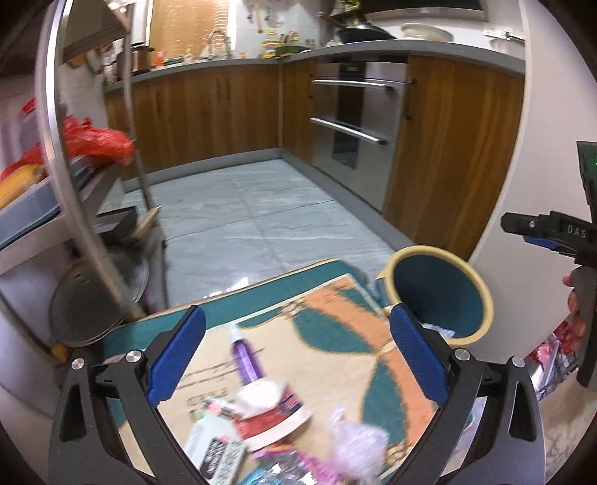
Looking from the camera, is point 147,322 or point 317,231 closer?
point 147,322

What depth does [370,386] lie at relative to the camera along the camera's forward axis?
27.1 cm

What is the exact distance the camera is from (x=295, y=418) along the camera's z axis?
0.220m

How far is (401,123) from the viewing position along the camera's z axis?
25.18 inches

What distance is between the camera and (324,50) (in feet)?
2.613

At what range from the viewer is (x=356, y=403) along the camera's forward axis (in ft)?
0.830

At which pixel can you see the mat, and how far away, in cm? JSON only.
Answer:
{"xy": [336, 336], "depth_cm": 34.1}

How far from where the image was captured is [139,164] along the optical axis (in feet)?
2.052

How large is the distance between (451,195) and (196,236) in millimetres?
962

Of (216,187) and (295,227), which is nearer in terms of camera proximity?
(295,227)

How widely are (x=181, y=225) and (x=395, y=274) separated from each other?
3.038 feet

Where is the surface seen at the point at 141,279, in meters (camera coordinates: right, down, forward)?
(-0.341, 0.077, 0.423)

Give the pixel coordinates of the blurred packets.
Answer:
(224,453)

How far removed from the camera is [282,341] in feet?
1.099

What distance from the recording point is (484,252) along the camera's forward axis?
405 mm

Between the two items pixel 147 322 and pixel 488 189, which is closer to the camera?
pixel 147 322

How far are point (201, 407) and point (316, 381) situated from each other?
168mm

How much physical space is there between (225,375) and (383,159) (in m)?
0.831

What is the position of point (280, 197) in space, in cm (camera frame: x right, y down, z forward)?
(-8.1, -25.1, 119.4)
